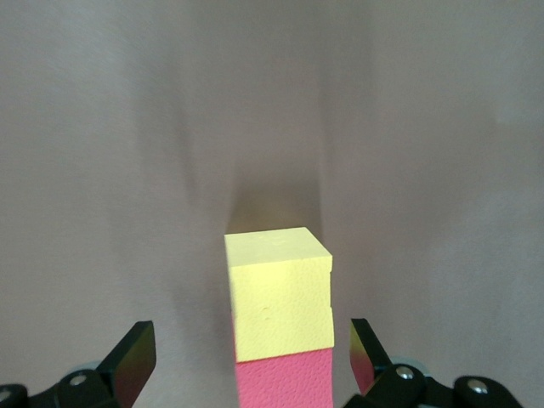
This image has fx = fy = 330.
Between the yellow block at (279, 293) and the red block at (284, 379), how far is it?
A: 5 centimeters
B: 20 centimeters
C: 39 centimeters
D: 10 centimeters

A

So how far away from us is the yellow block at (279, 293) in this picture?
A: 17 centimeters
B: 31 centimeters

A

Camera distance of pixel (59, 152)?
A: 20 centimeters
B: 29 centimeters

A

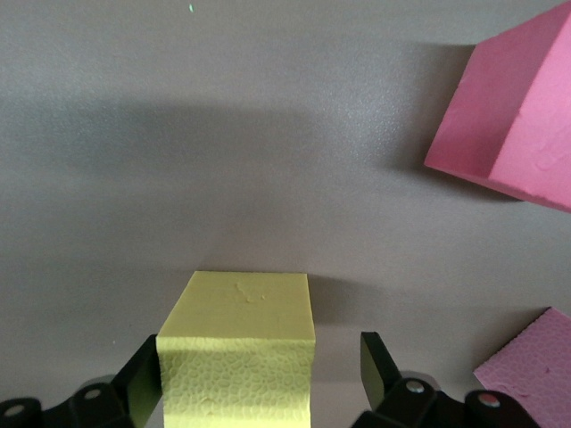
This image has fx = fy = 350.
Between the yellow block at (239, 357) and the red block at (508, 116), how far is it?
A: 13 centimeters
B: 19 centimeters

A

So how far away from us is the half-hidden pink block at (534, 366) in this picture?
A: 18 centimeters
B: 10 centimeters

A

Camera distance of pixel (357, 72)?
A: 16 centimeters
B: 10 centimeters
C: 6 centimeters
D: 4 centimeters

A

